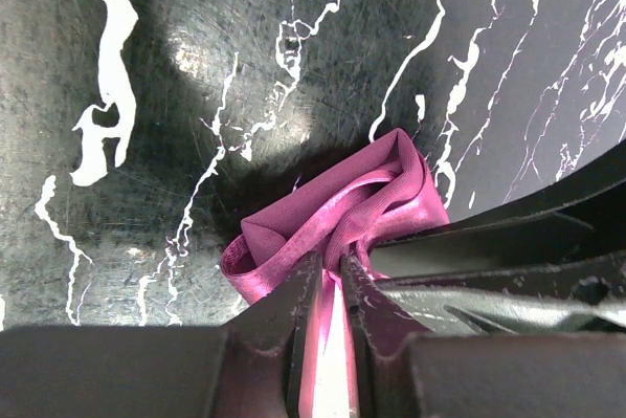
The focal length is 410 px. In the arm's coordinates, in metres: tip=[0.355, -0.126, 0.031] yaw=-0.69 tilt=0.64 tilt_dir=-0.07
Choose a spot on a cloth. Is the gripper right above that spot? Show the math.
Cloth: pixel (378, 196)
Where the gripper would land: (331, 263)
Gap right in the picture ≈ 0.020 m
Gap up in the picture ≈ 0.021 m
Picture right, in the arm's axes = (cos(yaw), sin(yaw)) = (cos(-0.69), sin(-0.69)) = (0.771, -0.637)
Picture up, in the arm's axes = (-sin(yaw), cos(yaw)) = (0.637, 0.771)
Move = gap right × picture right + gap up × picture up = 0.020 × (0.771, -0.637) + 0.021 × (0.637, 0.771) = (0.029, 0.003) m
Goal = tip + move = (0.355, -0.126) + (0.029, 0.003) = (0.384, -0.123) m
Length of the move = √(0.029² + 0.003²) = 0.029 m
Lined up (within 0.02 m)? 0.029 ≥ 0.02, so no
